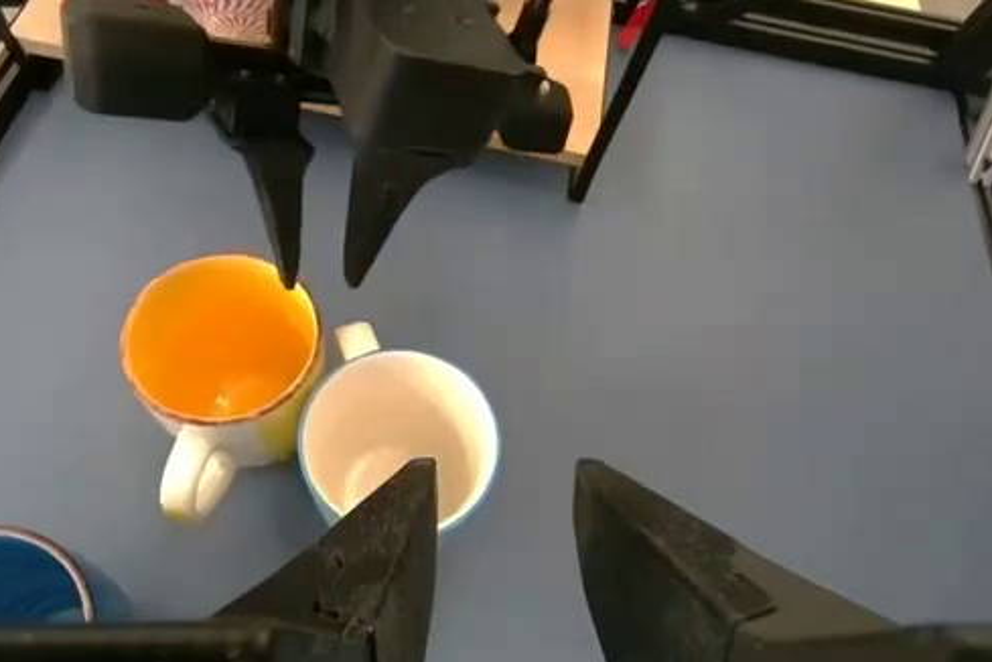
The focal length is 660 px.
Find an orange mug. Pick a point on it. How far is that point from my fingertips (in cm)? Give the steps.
Where the fingertips would meet: at (509, 487), depth ≈ 11.0 cm
Orange mug: at (224, 352), depth ≈ 34.1 cm
Forward = object depth − fingertip depth = 34.1 − 11.0 = 23.1 cm
Right of the fingertips ≈ -12.6 cm
Down from the fingertips ≈ -2.9 cm
Distance = √(forward² + right² + down²) = √(23.1² + (-12.6)² + (-2.9)²) = 26.5 cm
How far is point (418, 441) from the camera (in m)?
0.33
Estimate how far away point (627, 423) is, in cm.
39.9
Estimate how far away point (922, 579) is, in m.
0.37
